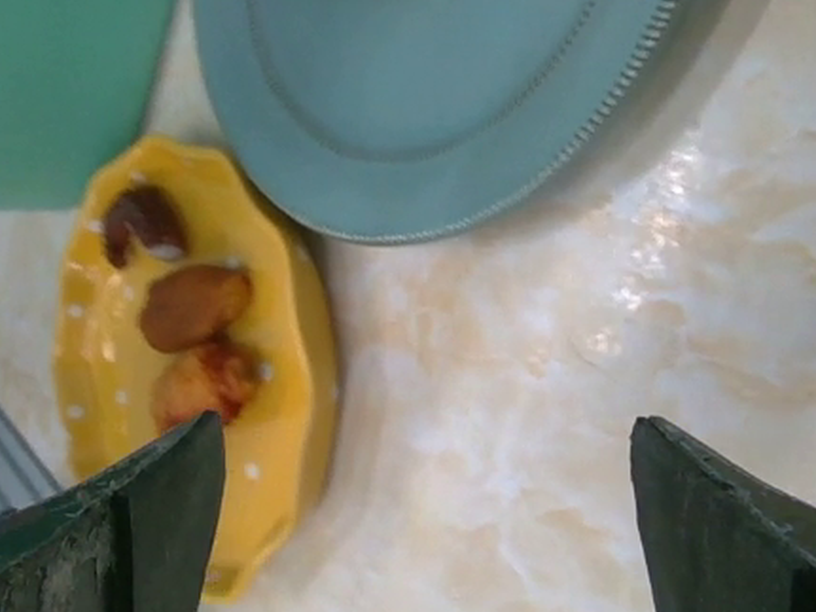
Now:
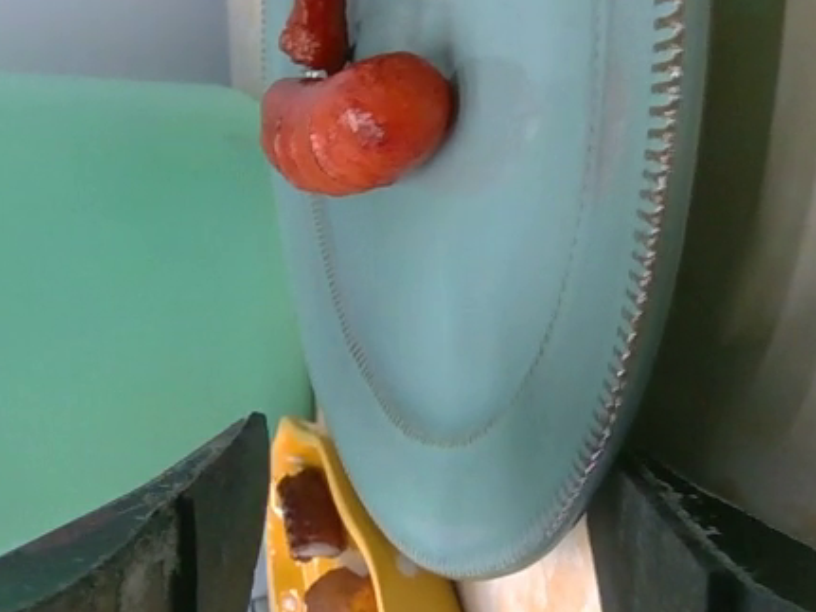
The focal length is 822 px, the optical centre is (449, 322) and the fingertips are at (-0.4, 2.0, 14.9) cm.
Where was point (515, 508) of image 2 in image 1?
[471, 197]
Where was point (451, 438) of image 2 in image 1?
[394, 156]
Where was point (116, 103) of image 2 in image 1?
out of view
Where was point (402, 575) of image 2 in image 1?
[298, 258]
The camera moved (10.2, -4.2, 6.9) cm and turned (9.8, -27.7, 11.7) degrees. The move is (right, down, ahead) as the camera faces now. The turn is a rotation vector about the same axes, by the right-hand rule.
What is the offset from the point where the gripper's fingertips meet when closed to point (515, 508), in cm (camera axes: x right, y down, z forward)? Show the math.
In image 1: (471, 197)
Lens distortion: small
Corrected for the turn = (471, 197) rotated by (-9.8, 27.7, -11.7) degrees = (888, 286)
Disparity in x = 888 − 515 = 373 px
Pixels from centre = 888 − 449 = 439 px
Depth = (focal length × move right − pixels from centre × move ahead) / disparity = (822 × 10.2 − 439 × 6.9) / 373 = (8384.4 − 3029.1) / 373 = 5355.3 / 373 = 14.4 cm
Right of the camera = (x − centre x) × depth / focal length = (515 − 449) × 14.4 / 822 = 1.2 cm
Down from the camera = (y − centre y) × depth / focal length = (508 − 322) × 14.4 / 822 = 3.3 cm
From the fingertips = (right, down, depth) − fingertips = (1.2, 3.3, 14.4) − (-0.4, 2.0, 14.9) = (1.6, 1.3, -0.5) cm
Between the fingers? yes
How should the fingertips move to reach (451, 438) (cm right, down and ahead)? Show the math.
In image 1: (394, 156)
Lens distortion: small
Corrected for the turn = (394, 156) rotated by (-9.8, 27.7, -11.7) degrees = (786, 265)
Disparity in x = 786 − 451 = 335 px
Pixels from centre = 786 − 449 = 337 px
Depth = (focal length × move right − pixels from centre × move ahead) / disparity = (822 × 10.2 − 337 × 6.9) / 335 = (8384.4 − 2325.3) / 335 = 6059.1 / 335 = 18.1 cm
Right of the camera = (x − centre x) × depth / focal length = (451 − 449) × 18.1 / 822 = 0.0 cm
Down from the camera = (y − centre y) × depth / focal length = (438 − 322) × 18.1 / 822 = 2.6 cm
From the fingertips = (right, down, depth) − fingertips = (0.0, 2.6, 18.1) − (-0.4, 2.0, 14.9) = (0.4, 0.6, 3.2) cm
Between the fingers? no
